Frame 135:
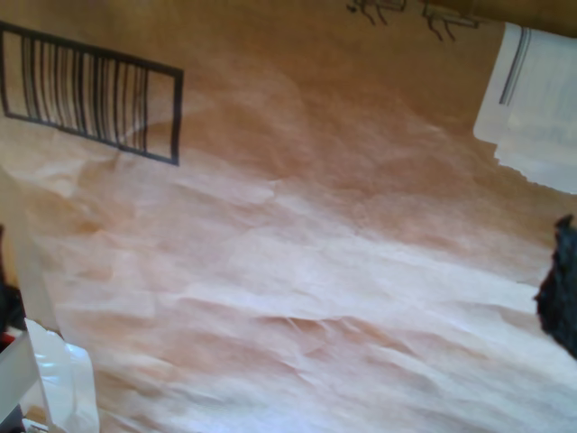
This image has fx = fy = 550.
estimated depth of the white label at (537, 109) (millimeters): 170
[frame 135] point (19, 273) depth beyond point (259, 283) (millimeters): 73
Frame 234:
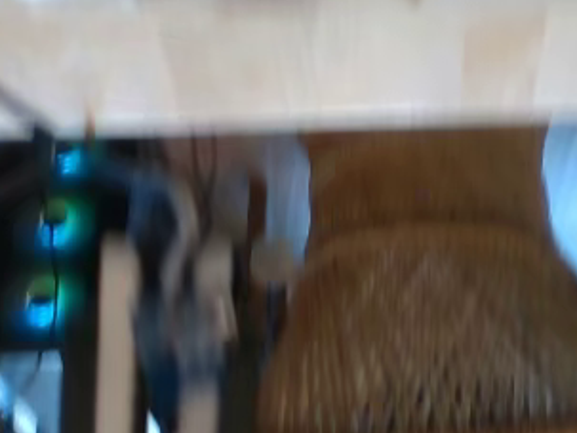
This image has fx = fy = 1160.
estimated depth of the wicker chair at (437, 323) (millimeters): 1477
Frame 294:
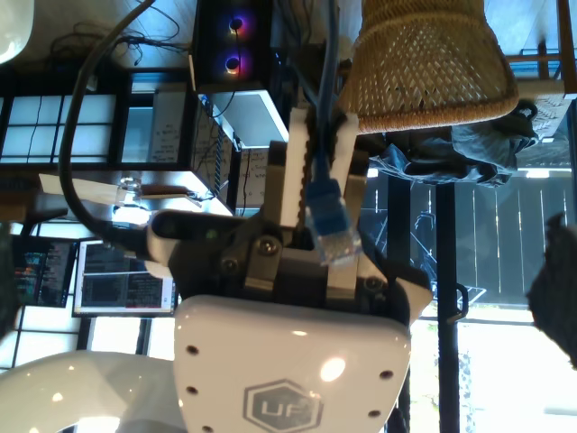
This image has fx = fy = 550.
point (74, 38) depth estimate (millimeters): 2375
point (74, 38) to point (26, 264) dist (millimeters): 981
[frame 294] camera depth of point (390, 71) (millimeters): 1466
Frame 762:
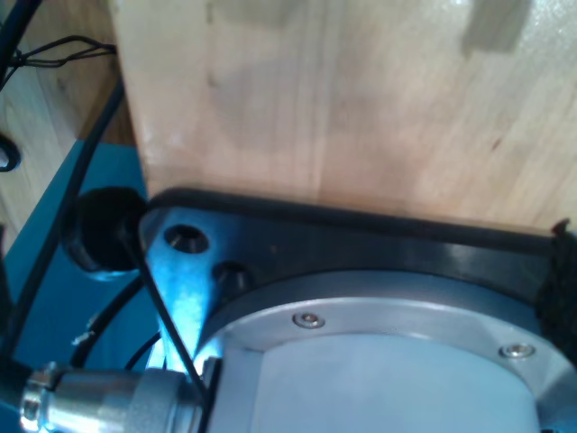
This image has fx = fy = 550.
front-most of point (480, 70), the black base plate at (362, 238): point (480, 70)
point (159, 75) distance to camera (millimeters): 119
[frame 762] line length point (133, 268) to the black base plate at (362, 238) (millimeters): 66
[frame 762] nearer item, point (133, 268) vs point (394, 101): point (394, 101)
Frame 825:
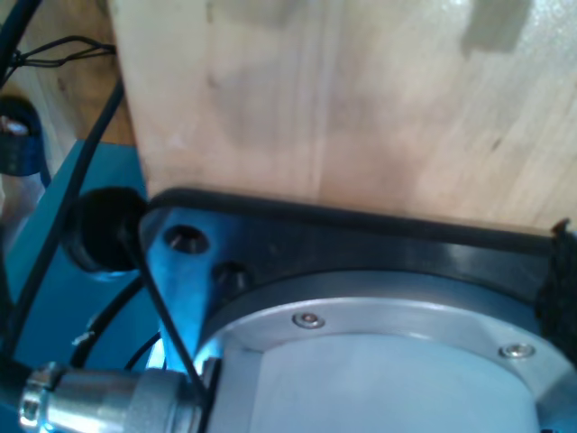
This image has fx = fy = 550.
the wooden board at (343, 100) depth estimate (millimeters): 116
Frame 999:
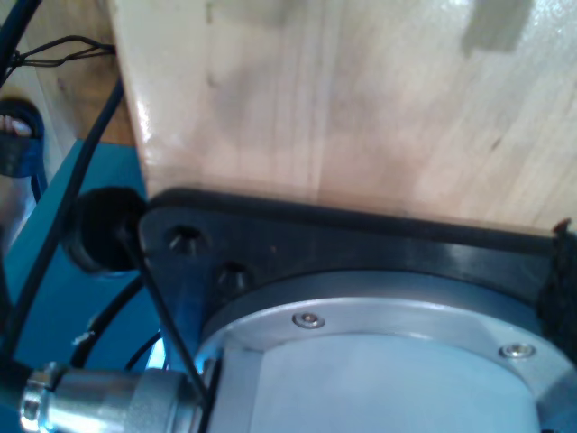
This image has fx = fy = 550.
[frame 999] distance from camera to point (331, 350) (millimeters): 139
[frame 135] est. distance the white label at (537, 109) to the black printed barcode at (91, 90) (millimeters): 158
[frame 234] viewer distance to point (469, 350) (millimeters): 1446
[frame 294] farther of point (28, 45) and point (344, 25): point (28, 45)
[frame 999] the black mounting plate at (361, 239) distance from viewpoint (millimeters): 135
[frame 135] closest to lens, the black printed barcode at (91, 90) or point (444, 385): black printed barcode at (91, 90)
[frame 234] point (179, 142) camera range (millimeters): 2023
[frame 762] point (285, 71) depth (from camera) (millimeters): 113
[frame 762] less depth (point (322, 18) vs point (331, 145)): point (322, 18)
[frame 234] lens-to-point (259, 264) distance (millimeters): 2030
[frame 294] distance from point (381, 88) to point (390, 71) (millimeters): 55
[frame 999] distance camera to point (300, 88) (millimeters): 115
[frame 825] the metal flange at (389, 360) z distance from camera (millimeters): 134
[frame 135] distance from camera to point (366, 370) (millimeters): 281
